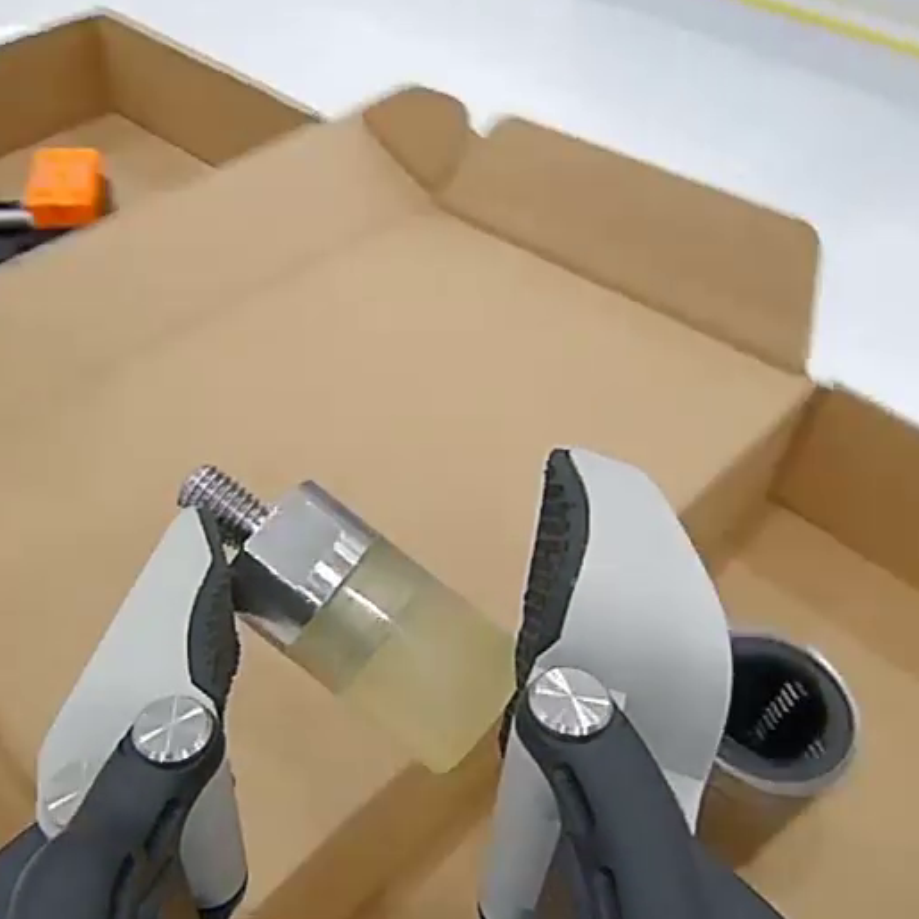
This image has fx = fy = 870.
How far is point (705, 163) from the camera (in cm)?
190.7
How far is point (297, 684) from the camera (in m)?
0.251
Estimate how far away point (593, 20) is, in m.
2.395
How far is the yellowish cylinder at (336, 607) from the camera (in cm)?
12.5
